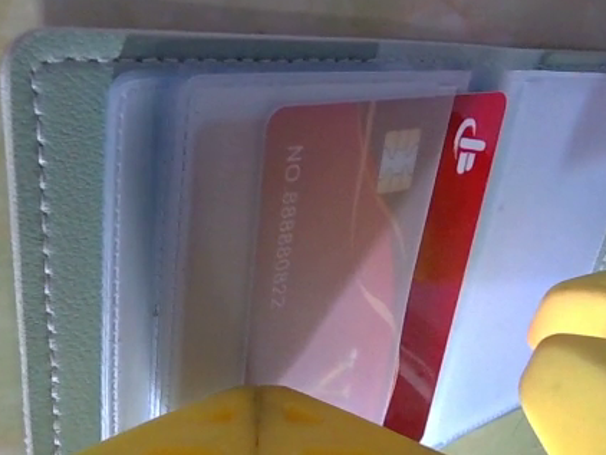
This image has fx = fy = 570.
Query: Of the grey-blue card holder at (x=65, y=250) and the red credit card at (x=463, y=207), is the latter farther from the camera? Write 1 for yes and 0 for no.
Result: 1
